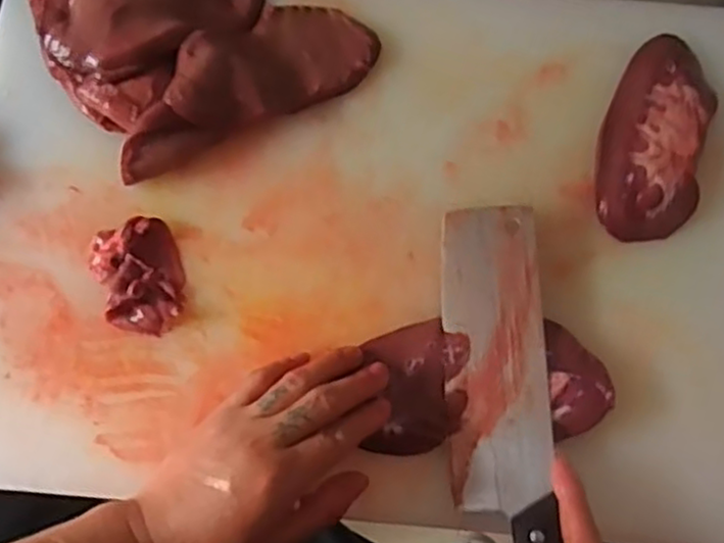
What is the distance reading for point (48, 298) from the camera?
0.483m

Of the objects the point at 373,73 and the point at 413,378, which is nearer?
the point at 413,378

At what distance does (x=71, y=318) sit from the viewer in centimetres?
48.0

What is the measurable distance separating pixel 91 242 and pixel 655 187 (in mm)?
384

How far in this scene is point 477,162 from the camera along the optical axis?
51.8cm

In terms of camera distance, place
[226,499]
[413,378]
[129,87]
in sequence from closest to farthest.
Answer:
[226,499], [413,378], [129,87]

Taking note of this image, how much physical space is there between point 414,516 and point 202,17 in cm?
37.4

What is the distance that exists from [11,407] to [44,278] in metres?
0.086

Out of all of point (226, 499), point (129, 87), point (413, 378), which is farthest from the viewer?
point (129, 87)

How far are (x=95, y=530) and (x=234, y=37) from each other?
1.113 feet

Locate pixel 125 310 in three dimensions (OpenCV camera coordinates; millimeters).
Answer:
(-153, 26, 474)

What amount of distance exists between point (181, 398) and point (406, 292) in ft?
0.533

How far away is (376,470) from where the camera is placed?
0.445 metres

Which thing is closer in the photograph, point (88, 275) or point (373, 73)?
point (88, 275)

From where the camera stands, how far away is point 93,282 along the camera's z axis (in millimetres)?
484

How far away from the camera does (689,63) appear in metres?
0.526

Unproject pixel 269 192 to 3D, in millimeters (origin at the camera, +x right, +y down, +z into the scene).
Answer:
(-64, -54, 507)

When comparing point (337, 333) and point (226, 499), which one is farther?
point (337, 333)

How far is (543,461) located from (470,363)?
76 millimetres

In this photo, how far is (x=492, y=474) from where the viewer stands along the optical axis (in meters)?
0.439

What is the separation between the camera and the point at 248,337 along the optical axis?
18.80 inches

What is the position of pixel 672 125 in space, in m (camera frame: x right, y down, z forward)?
(0.217, -0.102, 0.503)

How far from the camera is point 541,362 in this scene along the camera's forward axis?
455mm
